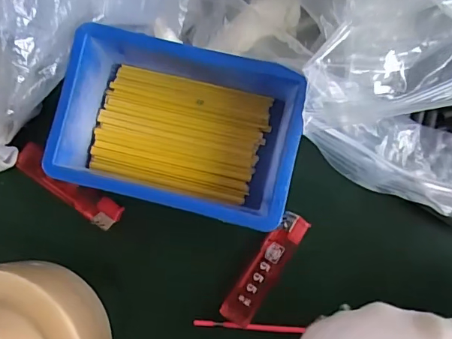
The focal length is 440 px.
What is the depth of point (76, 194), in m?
0.304
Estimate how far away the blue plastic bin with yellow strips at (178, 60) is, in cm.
28.4
